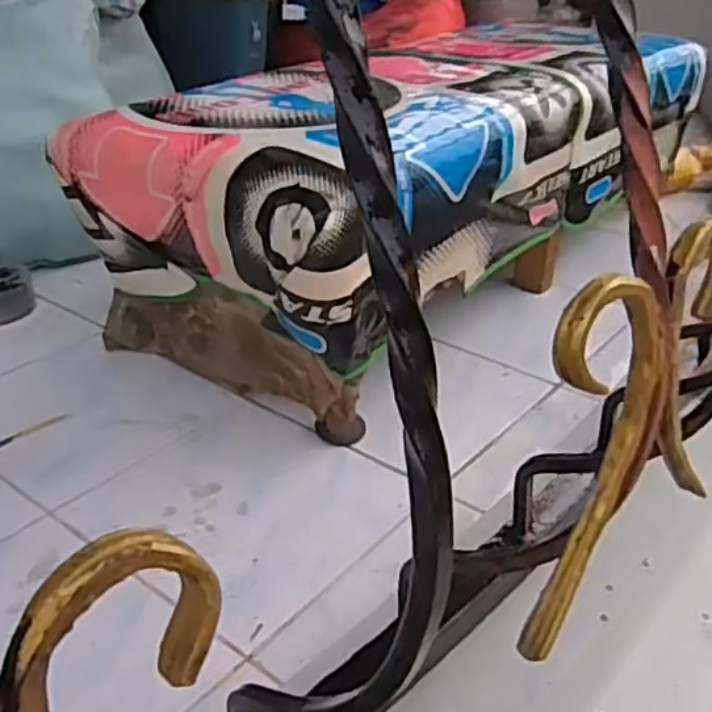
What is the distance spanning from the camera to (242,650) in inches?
27.98

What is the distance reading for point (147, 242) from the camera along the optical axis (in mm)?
993

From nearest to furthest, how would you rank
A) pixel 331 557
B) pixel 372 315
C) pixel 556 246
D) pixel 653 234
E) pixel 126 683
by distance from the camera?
pixel 653 234, pixel 126 683, pixel 331 557, pixel 372 315, pixel 556 246

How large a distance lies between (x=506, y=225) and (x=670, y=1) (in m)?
1.41

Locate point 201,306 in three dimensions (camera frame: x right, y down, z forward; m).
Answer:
(-0.197, -0.063, 1.033)

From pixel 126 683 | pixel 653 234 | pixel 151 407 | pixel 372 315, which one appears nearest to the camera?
pixel 653 234

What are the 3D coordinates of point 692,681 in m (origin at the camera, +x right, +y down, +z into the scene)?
(0.297, 0.286, 0.717)

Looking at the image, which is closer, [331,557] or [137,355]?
[331,557]

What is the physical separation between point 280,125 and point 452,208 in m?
0.22

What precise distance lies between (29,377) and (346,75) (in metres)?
1.01

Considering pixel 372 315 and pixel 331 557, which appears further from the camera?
pixel 372 315

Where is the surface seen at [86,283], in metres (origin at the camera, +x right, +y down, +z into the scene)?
(-0.480, -0.130, 1.434)

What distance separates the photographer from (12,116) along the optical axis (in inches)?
52.22

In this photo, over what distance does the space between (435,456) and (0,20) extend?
1345mm

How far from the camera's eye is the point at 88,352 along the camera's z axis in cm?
117.9

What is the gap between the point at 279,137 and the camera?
0.88 m

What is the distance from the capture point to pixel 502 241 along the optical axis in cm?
113.1

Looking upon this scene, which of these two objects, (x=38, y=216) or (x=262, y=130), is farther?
(x=38, y=216)

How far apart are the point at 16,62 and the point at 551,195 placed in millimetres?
888

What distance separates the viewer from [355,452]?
959 millimetres

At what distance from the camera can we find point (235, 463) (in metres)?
0.97

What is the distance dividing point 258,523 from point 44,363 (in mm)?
472

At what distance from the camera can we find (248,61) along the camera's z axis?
6.723ft
